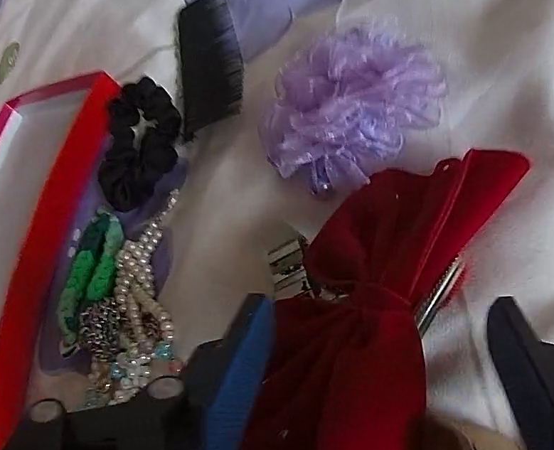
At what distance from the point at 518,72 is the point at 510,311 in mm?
100

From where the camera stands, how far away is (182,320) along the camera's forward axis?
0.20m

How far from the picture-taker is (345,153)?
155mm

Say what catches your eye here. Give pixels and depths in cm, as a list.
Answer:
- red velvet bow clip [368,343]: 10.4 cm
- purple fabric flower [354,108]: 14.8 cm

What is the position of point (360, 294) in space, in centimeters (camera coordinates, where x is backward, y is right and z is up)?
(-11.9, 2.3, -2.0)

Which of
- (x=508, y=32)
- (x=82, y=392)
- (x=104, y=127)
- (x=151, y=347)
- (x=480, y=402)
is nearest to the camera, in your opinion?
(x=480, y=402)

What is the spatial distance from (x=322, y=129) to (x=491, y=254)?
2.92 inches

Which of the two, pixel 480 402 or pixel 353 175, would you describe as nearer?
pixel 480 402

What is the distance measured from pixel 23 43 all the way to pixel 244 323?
518mm

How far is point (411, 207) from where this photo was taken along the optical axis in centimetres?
13.0

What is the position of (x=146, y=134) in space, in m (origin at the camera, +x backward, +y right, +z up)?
(-0.261, -0.083, 0.054)

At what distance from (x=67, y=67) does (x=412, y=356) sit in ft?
1.30

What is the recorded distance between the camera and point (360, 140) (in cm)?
14.9

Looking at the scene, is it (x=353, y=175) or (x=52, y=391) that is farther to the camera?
(x=52, y=391)

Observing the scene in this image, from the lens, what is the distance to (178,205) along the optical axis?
0.23 meters

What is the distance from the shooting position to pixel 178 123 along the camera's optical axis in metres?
0.26

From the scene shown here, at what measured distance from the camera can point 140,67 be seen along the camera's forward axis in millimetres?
306

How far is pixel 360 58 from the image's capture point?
6.05 inches
